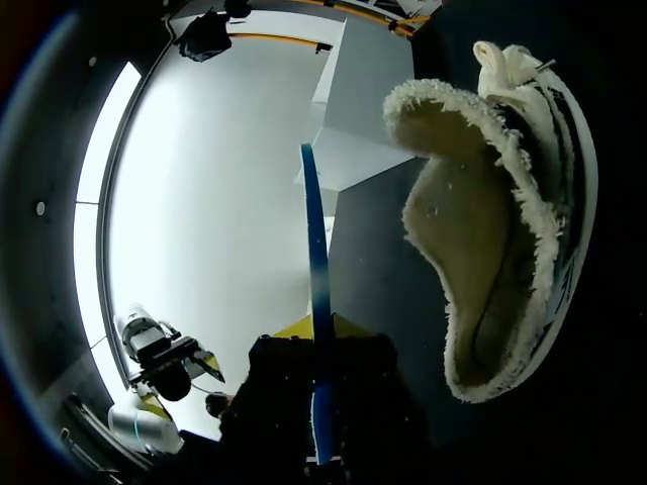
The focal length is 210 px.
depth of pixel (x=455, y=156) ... 0.090 m
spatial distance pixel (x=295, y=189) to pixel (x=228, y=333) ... 1.231 m
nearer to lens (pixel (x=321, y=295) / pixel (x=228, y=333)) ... pixel (x=321, y=295)
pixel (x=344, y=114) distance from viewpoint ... 0.244 m
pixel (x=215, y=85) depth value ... 1.184 m
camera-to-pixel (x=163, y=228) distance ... 1.273 m
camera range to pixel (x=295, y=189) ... 1.446 m
